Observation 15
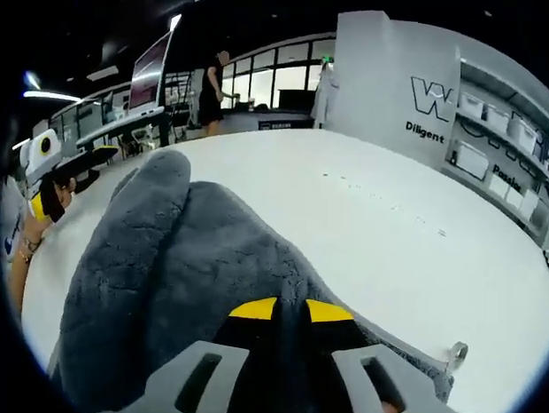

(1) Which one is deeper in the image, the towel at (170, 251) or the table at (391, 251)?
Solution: The table.
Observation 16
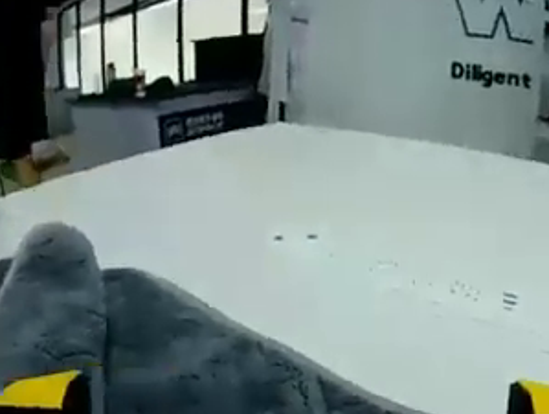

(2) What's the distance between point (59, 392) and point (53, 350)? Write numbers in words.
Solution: Eleven centimetres.
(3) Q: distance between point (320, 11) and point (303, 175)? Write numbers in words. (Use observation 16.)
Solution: Two hundred twenty-nine centimetres.
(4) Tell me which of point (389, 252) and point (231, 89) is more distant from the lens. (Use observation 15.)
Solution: Point (231, 89).
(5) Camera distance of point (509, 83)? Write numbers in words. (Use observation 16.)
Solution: Two hundred one centimetres.
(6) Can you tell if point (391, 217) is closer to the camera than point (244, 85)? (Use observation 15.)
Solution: Yes.
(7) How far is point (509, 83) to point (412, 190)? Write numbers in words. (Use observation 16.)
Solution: Two hundred seven centimetres.
